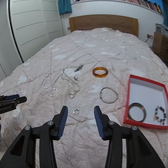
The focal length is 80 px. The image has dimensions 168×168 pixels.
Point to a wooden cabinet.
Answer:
[162,43]

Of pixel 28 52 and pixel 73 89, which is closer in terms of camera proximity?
pixel 73 89

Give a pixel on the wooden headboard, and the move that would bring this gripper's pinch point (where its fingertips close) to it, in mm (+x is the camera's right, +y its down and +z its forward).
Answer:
(103,23), offset (424, -1354, 1180)

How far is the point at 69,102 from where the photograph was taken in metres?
0.272

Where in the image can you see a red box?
(146, 124)

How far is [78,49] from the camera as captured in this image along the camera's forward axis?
2.167 feet

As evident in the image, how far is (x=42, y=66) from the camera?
1.613 ft

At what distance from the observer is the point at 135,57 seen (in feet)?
1.701

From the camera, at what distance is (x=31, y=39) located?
3.158 feet

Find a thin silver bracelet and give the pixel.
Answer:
(109,95)

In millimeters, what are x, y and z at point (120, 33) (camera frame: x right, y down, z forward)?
(643, -885, 1059)

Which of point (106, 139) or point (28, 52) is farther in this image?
point (28, 52)

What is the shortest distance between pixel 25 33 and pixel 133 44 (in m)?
1.581

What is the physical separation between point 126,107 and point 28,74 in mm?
579

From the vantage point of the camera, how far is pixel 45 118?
0.770ft

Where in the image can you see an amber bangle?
(99, 72)

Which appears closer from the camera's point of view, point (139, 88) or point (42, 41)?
point (139, 88)

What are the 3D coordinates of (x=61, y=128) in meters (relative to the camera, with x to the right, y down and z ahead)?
(-0.024, 0.049, 0.074)

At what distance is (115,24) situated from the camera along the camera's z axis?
1.230 meters

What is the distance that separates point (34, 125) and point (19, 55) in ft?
3.848

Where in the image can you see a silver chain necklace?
[73,85]

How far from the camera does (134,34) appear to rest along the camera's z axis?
119.7cm

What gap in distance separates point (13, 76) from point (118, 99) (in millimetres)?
785
